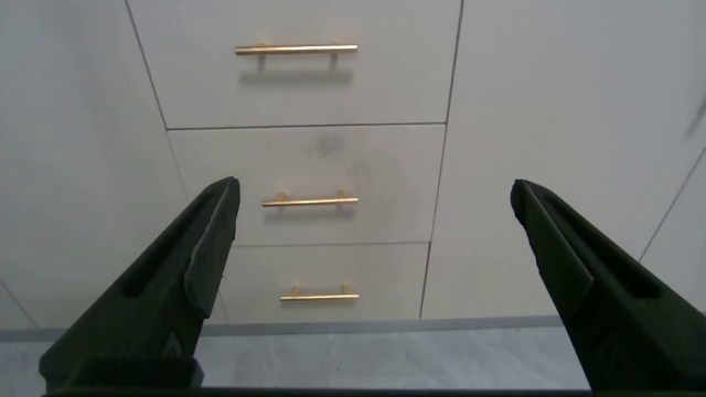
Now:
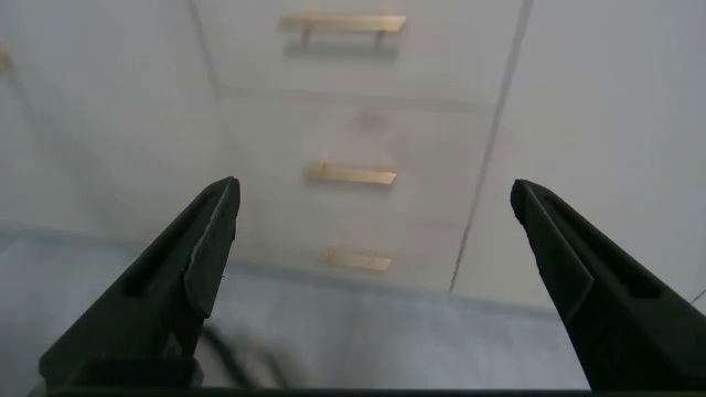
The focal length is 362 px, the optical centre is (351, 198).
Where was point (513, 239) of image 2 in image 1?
[472, 250]
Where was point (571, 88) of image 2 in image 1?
[504, 98]
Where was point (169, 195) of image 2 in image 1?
[103, 257]
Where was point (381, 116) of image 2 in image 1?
[338, 139]
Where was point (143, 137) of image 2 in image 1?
[74, 190]
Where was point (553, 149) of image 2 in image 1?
[496, 156]
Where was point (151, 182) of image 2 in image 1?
[81, 243]
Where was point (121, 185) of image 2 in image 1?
[40, 253]
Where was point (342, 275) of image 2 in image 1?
[306, 320]
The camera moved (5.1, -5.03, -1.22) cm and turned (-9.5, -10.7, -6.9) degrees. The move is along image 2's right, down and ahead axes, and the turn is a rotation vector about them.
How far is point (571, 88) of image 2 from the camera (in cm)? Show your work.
Same point in image 1: (504, 98)
Lens distortion: small
With the camera's turn undone = (504, 98) rotated by (9.5, 10.7, 6.9) degrees = (622, 41)
Shift in x = 622 - 571 = 51 px
Pixels from centre = 622 - 351 = 271 px
Depth = (focal length * move right - pixels from centre * move ahead) / shift = (362 * 5.1 - 271 * (-1.22)) / 51 = (1846.2 - (-330.62)) / 51 = 2176.82 / 51 = 42.7 cm
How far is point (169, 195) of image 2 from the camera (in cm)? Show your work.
Same point in image 1: (103, 257)
Lens distortion: small
With the camera's turn undone = (103, 257) rotated by (9.5, 10.7, 6.9) degrees = (192, 170)
Shift in y = 170 - 195 = -25 px
Pixels from centre = 170 - 198 = -28 px
Depth = (focal length * move down - pixels from centre * move ahead) / shift = (362 * (-5.03) - (-28) * (-1.22)) / (-25) = (-1820.86 - 34.16) / (-25) = -1855.02 / (-25) = 74.2 cm
